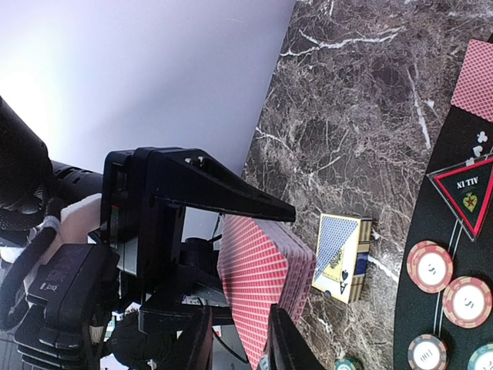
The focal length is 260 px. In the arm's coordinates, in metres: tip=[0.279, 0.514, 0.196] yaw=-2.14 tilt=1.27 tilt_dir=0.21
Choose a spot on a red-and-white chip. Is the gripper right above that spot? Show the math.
Red-and-white chip: at (430, 266)
Going straight down, the gripper lands at: (240, 319)
Offset right in the picture ≈ -0.010 m (as if seen from straight overhead; perspective puts the point's pixel right of the landing spot)
Offset up in the picture ≈ 0.009 m
Picture right, in the arm's axes = (cos(yaw), sin(yaw)) = (cos(-2.14), sin(-2.14)) = (-0.539, -0.842)
Picture up, in the arm's axes = (-sin(yaw), cos(yaw)) = (0.842, -0.539)
Move = offset right × picture right + offset up × picture up = -0.010 × (-0.539, -0.842) + 0.009 × (0.842, -0.539) = (0.013, 0.004) m
Goal = tip + move = (0.279, 0.514) + (0.013, 0.004) = (0.292, 0.518) m
Distance to move = √(0.013² + 0.004²) = 0.014 m
Lined up (within 0.02 m)? 0.014 < 0.02, so yes
